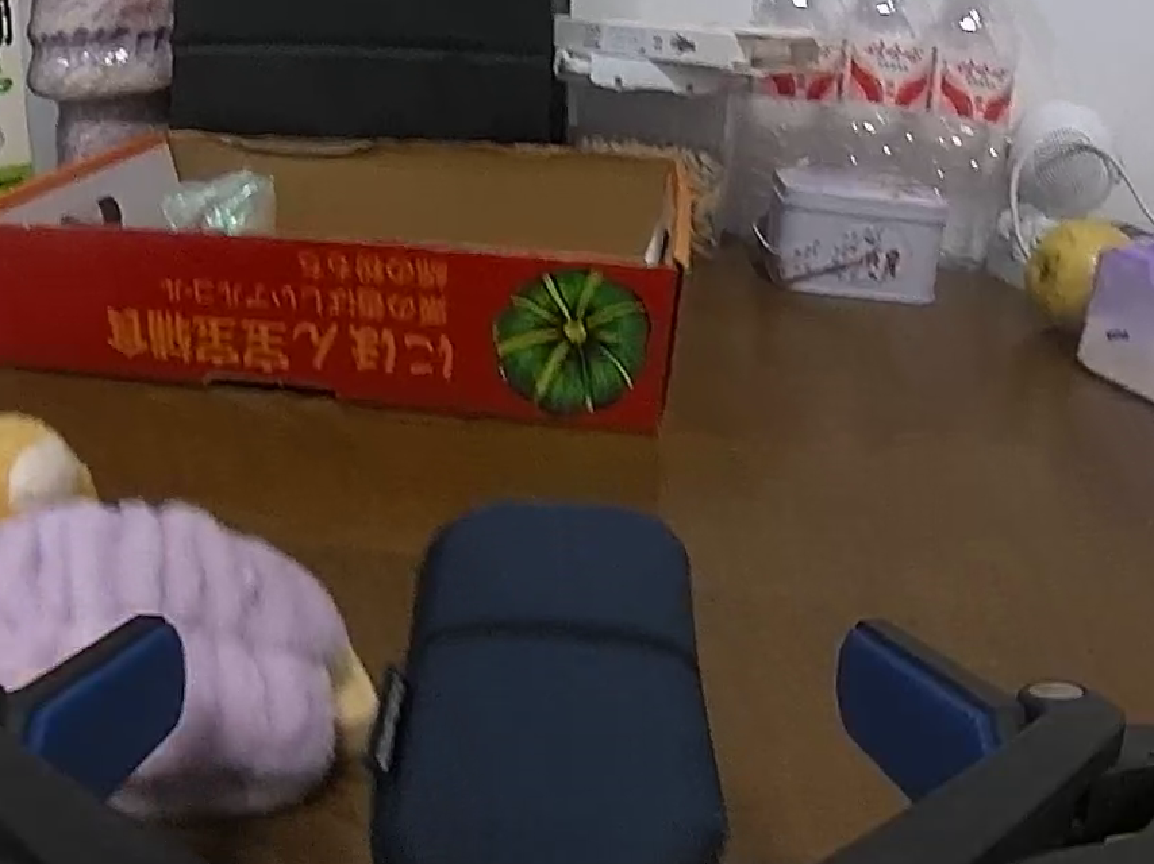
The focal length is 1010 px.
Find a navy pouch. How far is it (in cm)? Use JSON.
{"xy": [547, 693], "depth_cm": 21.0}
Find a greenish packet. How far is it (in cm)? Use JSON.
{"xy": [219, 200], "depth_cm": 53.2}
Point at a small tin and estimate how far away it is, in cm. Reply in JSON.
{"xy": [851, 234], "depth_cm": 56.8}
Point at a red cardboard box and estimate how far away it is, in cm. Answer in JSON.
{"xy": [318, 342], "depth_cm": 40.0}
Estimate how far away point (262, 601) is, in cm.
20.4
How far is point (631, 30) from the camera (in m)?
0.57
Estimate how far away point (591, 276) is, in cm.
37.2
